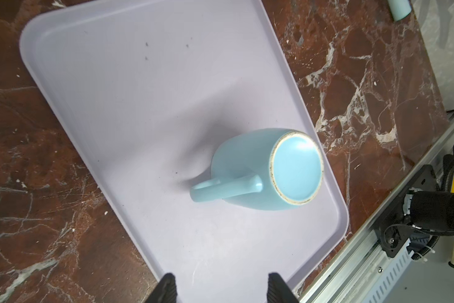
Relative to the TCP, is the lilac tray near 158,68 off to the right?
no

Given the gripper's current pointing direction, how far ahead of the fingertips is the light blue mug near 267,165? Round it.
8 centimeters

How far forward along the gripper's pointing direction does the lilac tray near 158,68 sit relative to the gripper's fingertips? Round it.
19 centimeters

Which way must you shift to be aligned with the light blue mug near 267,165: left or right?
right

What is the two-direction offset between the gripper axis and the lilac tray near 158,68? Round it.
left: 7 centimeters / up: 8 centimeters

